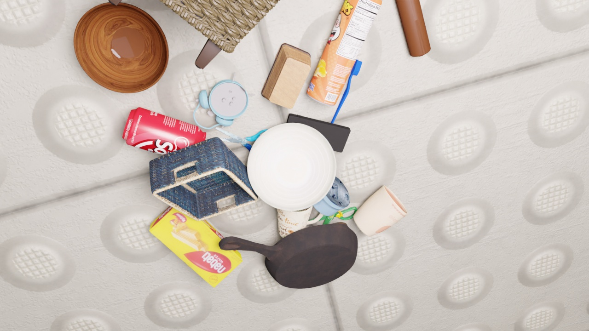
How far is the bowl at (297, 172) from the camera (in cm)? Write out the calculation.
Opposite edges: (247, 166), (336, 166)
Physical size: about 18.3 cm
Size in pixels = 336 - 247 = 89 px
Focal length: about 420 px
Distance = focal length * physical size / size in pixels = 420 * 18.3 / 89 = 86.4 cm
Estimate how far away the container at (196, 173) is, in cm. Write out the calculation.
Opposite edges: (154, 196), (243, 164)
Physical size: about 18.4 cm
Size in pixels = sqrt((243 - 154)^2 + (196 - 164)^2) = 95 px
Distance = focal length * physical size / size in pixels = 420 * 18.4 / 95 = 81.3 cm
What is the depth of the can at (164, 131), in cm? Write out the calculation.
Opposite edges: (128, 114), (204, 140)
Physical size: about 15.4 cm
Size in pixels = sqrt((204 - 128)^2 + (140 - 114)^2) = 80 px
Distance = focal length * physical size / size in pixels = 420 * 15.4 / 80 = 80.8 cm
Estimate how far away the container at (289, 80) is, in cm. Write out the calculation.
Opposite edges: (299, 48), (275, 104)
Physical size: about 11.4 cm
Size in pixels = sqrt((299 - 275)^2 + (104 - 48)^2) = 61 px
Distance = focal length * physical size / size in pixels = 420 * 11.4 / 61 = 78.5 cm
